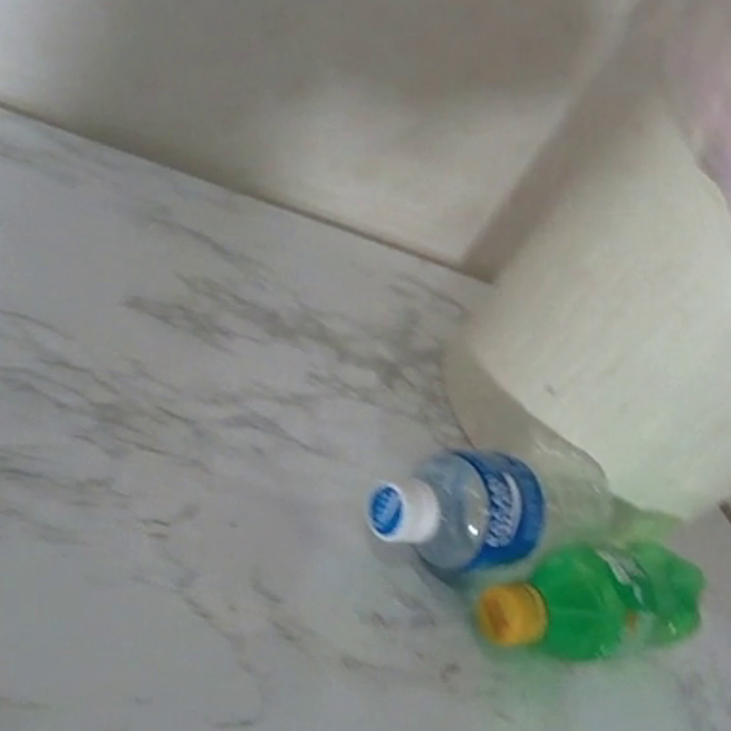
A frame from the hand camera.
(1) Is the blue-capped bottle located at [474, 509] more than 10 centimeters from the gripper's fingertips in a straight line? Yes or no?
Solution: Yes.
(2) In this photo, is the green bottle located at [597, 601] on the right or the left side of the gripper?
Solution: right
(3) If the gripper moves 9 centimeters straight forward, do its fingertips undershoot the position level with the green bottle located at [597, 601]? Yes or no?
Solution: Yes.
